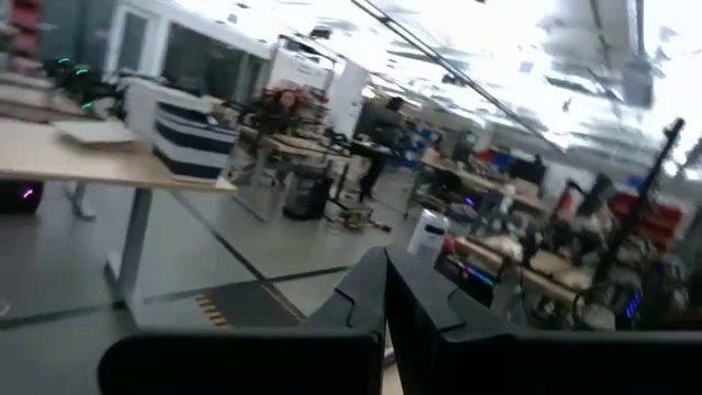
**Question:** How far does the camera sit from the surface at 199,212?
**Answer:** 367.1 cm

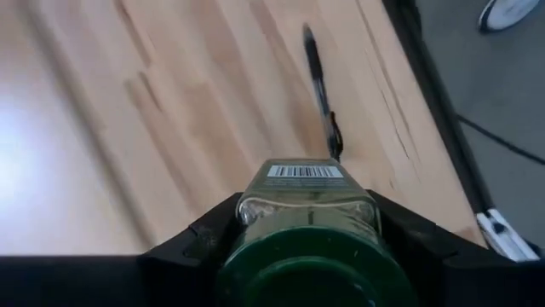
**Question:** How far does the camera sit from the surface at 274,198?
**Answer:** 8.0 cm

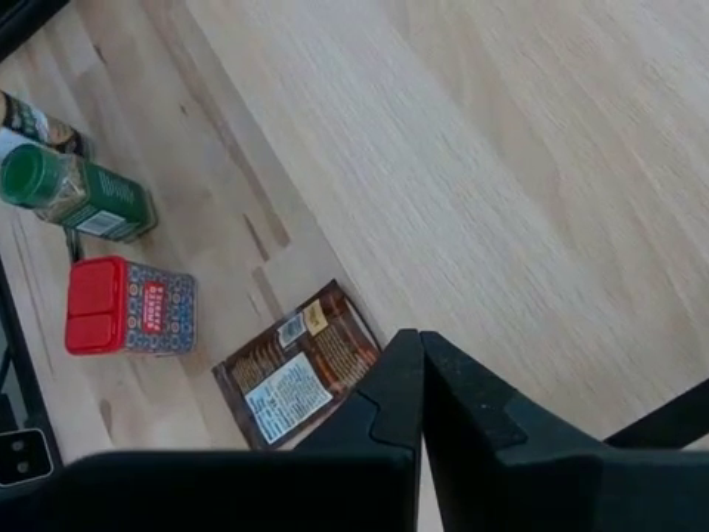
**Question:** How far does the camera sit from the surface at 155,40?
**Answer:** 47.7 cm

